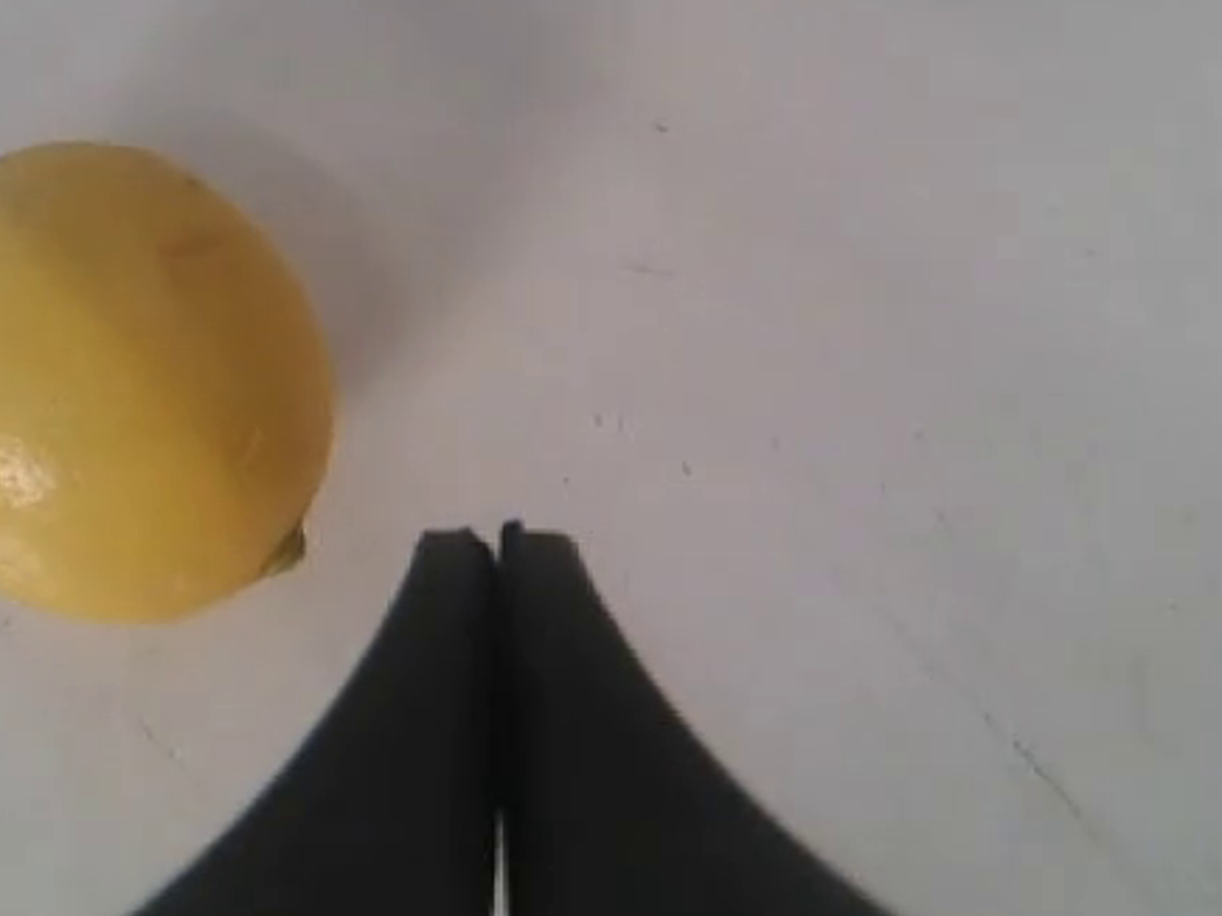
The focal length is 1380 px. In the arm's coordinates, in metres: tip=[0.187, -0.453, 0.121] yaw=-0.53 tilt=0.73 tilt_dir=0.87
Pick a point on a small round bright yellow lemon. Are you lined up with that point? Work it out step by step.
Small round bright yellow lemon: pixel (91, 375)
Going straight down, the gripper lands at: (392, 694)
Gap right in the picture: about -0.042 m
Gap up in the picture: about 0.032 m
Picture right, in the arm's axes = (cos(yaw), sin(yaw)) = (cos(-0.53), sin(-0.53)) = (0.863, -0.506)
Picture up, in the arm's axes = (-sin(yaw), cos(yaw)) = (0.506, 0.863)
Move = gap right * picture right + gap up * picture up = -0.042 * (0.863, -0.506) + 0.032 * (0.506, 0.863) = (-0.020, 0.049) m
New position = tip + move = (0.187, -0.453) + (-0.020, 0.049) = (0.167, -0.404) m
Length of the move = sqrt((-0.020)^2 + 0.049^2) = 0.053 m
Lined up (within 0.02 m)? 0.053 >= 0.02, so no
